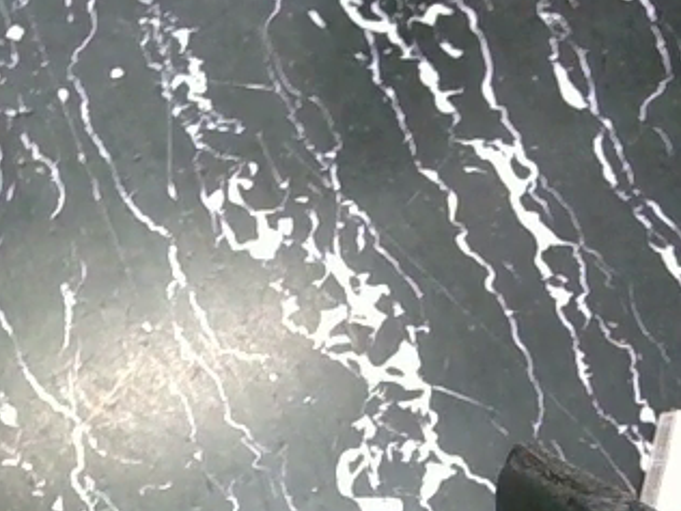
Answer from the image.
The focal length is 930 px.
is the camera less than 20 cm away from the surface at <76, 123>
(yes/no)
no
The surface at <600, 132> is how far from the camera? Answer in cm.
approx. 49.5 cm
Could you estimate how far the surface at <199, 208> is from the camera? Answer in cm.
approx. 42.0 cm
How much distance separates the camera from the surface at <518, 14>? Answer in cm.
approx. 50.1 cm
